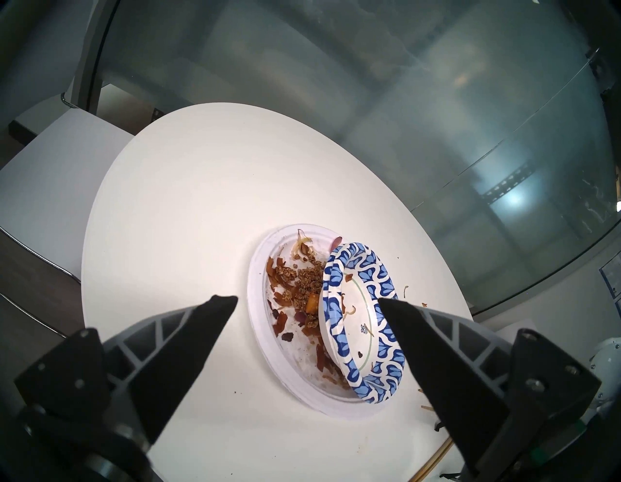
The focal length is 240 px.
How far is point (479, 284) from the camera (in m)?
1.463
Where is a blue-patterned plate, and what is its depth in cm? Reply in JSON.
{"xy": [356, 320], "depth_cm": 31.7}
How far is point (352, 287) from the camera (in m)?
0.332
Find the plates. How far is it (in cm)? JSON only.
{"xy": [329, 308], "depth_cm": 21.0}
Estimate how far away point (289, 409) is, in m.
0.210
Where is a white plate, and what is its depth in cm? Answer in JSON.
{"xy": [257, 295], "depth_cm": 24.0}
